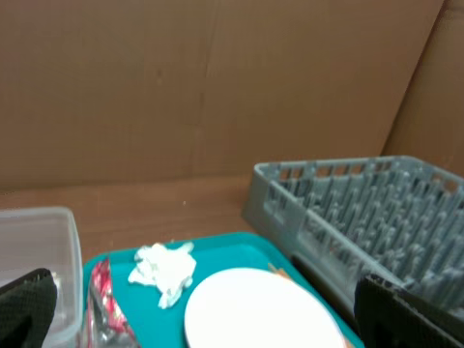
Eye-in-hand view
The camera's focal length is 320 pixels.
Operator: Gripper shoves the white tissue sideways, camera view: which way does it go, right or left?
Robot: Left
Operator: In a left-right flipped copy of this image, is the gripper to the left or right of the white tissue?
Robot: Left
